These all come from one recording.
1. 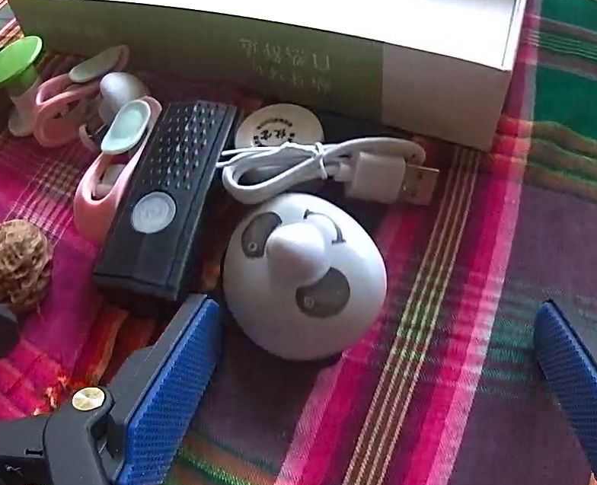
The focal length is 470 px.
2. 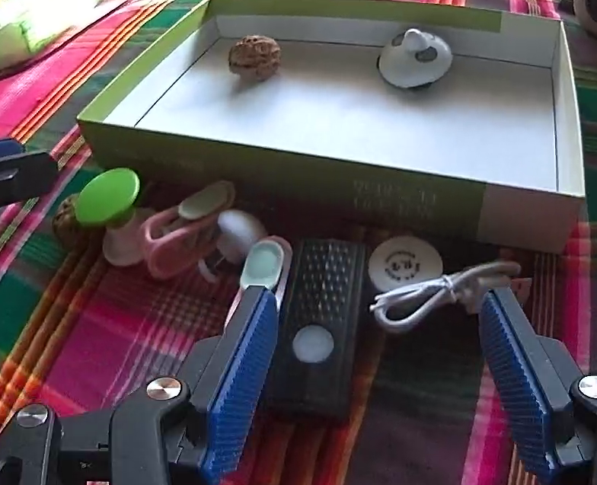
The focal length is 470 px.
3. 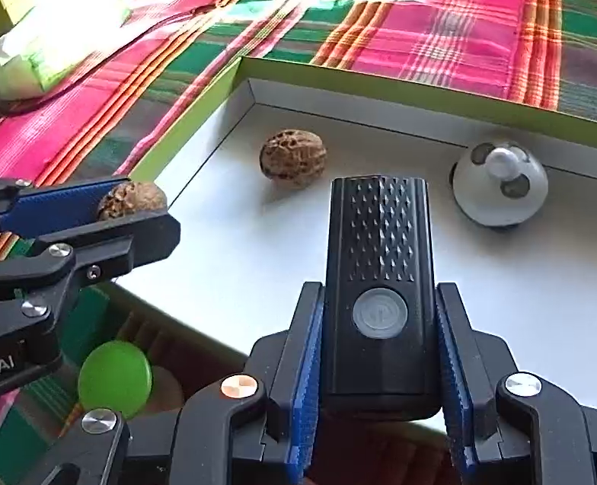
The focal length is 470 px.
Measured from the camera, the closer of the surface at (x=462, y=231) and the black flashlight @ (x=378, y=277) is the black flashlight @ (x=378, y=277).
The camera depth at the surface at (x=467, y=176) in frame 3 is 19.7 cm.
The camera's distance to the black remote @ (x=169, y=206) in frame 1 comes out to 12.3 cm.
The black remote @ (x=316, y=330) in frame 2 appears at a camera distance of 15.0 cm.
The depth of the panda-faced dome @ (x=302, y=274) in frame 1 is 11.0 cm.
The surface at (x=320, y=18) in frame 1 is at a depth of 19.1 cm.
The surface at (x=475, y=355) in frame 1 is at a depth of 11.4 cm.
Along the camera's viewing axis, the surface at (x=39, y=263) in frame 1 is 13.0 cm out.
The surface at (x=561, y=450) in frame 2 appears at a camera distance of 6.5 cm.
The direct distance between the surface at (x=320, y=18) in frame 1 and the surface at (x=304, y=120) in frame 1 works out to 8.2 cm.
